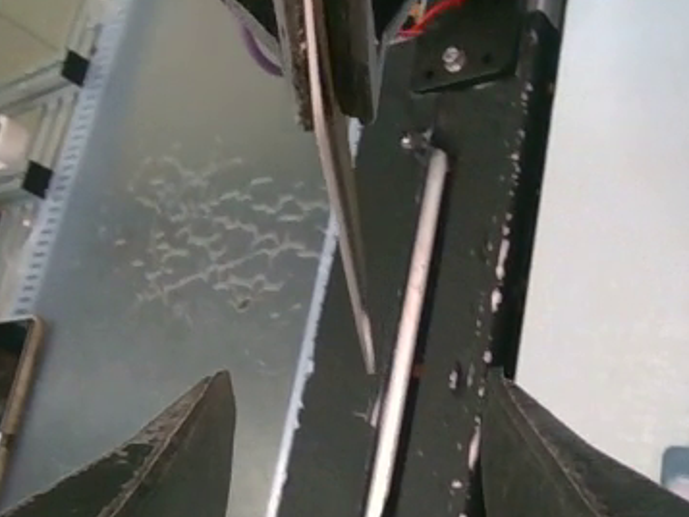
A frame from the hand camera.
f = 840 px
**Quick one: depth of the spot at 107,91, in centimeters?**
79.3 cm.

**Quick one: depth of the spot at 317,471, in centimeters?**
44.7 cm.

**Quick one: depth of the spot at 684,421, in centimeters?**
34.0 cm.

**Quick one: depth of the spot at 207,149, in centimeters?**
64.3 cm.

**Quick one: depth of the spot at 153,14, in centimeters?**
79.6 cm.

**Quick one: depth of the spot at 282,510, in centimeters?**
45.2 cm.

